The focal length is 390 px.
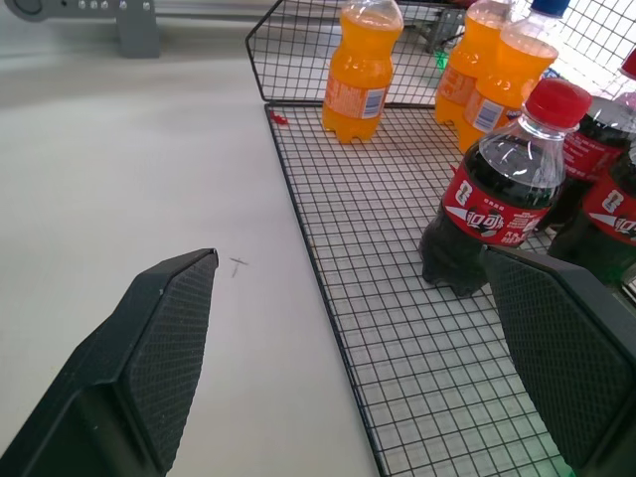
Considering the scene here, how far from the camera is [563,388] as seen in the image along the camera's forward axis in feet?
0.23

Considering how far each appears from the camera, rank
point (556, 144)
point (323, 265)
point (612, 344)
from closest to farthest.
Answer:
point (612, 344) < point (556, 144) < point (323, 265)

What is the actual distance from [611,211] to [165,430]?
0.31 meters

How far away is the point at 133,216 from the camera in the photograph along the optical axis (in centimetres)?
30.2

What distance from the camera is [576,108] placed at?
20.6 cm

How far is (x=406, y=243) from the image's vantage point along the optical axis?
332mm

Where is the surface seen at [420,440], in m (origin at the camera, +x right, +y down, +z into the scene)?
(0.061, 0.116, 0.223)

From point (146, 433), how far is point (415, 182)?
0.37 metres

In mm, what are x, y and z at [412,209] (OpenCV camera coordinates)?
(91, -27, 364)

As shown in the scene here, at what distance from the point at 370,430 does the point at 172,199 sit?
228mm

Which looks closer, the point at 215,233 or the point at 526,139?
the point at 526,139

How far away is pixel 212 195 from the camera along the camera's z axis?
0.33 meters

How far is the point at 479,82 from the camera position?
1.296ft

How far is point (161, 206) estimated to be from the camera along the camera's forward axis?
313 mm

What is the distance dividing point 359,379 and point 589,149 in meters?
0.24

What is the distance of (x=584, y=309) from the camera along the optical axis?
2.64 inches

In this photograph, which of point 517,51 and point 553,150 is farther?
point 517,51

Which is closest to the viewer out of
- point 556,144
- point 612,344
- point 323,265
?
point 612,344

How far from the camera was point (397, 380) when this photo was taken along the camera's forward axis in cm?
24.7

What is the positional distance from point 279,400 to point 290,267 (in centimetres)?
9.9

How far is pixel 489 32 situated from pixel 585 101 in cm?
22.4

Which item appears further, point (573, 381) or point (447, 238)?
point (447, 238)

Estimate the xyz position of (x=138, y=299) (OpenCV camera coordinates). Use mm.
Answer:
(-31, 11, 69)
